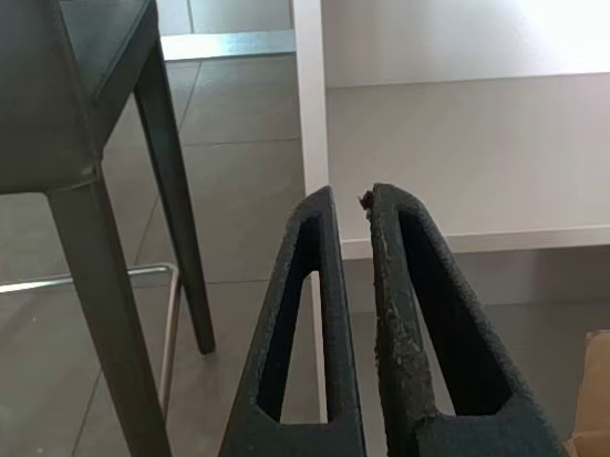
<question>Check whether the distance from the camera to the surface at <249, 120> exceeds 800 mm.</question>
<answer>Yes</answer>
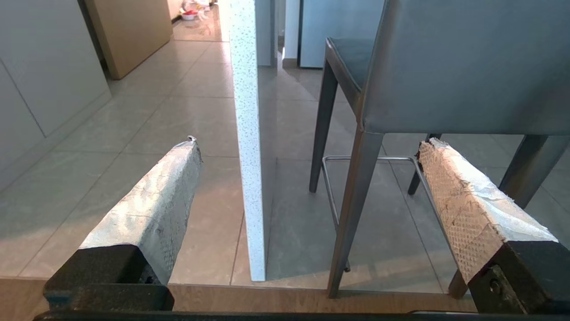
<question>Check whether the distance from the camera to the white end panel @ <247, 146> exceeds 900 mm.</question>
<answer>No</answer>
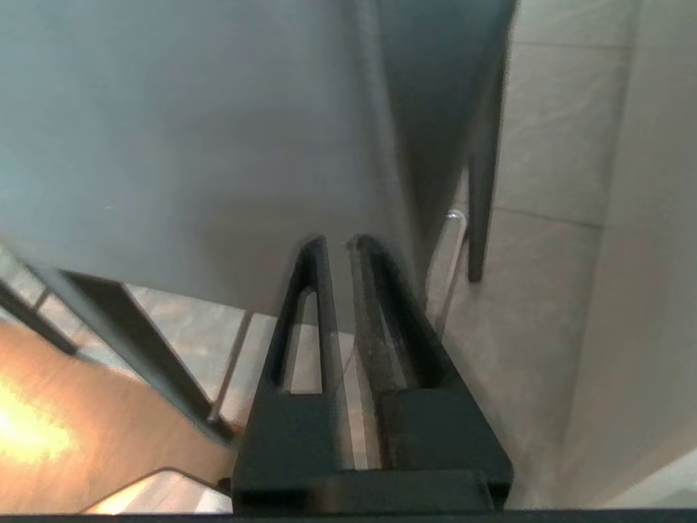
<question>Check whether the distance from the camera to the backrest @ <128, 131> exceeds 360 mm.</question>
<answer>No</answer>
